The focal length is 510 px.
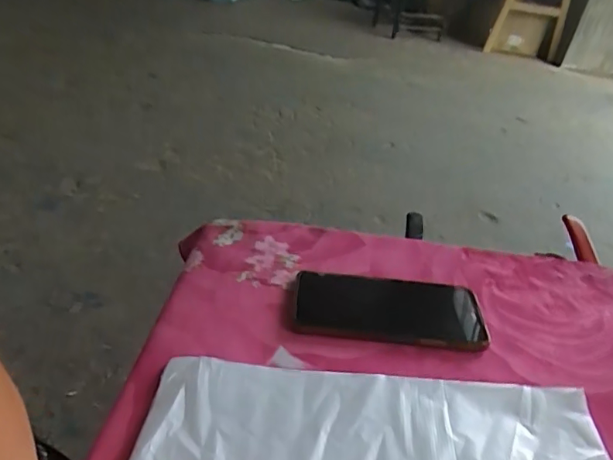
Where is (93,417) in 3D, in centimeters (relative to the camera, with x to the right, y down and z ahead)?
(-40.7, 35.9, 98.4)

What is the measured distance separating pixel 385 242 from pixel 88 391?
769 millimetres

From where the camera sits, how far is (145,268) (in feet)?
4.54

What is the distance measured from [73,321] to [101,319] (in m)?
0.06

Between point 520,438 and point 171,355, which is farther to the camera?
point 171,355

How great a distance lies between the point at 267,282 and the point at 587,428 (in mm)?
275

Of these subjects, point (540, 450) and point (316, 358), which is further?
point (316, 358)

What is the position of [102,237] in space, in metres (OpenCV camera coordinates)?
(-0.584, 0.021, 1.474)

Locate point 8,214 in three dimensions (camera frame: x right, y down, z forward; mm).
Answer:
(-846, -45, 1461)

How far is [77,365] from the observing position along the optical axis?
1114mm

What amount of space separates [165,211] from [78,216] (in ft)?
0.80

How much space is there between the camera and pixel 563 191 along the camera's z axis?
165.9cm

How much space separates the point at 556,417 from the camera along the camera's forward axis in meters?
0.36

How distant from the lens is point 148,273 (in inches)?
54.12

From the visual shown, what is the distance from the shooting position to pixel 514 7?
2.42 metres

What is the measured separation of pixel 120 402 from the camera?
0.36 meters

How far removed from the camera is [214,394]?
0.36 m

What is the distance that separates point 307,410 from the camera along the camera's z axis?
0.36m

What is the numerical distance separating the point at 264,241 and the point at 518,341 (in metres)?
0.25

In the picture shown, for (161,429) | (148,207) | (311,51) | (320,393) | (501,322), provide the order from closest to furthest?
1. (161,429)
2. (320,393)
3. (501,322)
4. (148,207)
5. (311,51)

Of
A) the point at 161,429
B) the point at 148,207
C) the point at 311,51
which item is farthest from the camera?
the point at 311,51

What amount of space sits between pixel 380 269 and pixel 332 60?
1.41 meters

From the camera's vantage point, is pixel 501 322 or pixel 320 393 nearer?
pixel 320 393
